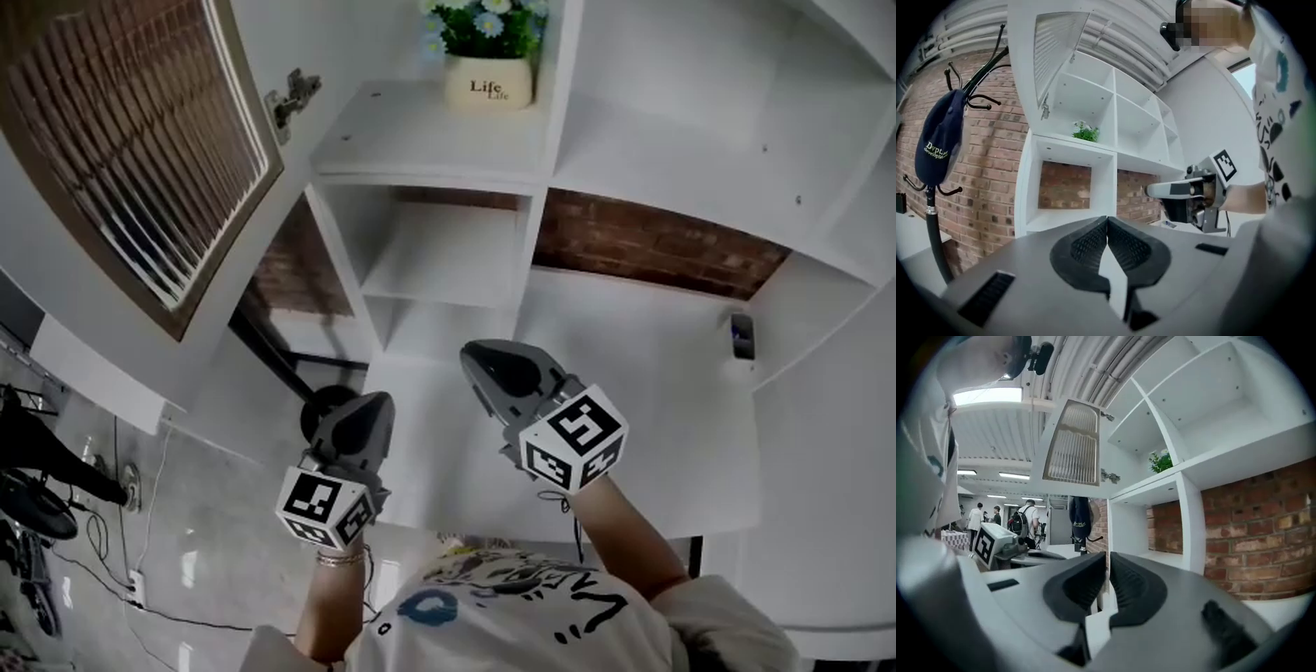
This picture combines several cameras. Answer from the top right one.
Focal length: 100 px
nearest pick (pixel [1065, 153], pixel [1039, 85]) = pixel [1039, 85]
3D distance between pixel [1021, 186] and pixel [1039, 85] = 246 millimeters
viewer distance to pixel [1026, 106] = 144 millimeters
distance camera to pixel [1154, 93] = 1376 millimeters
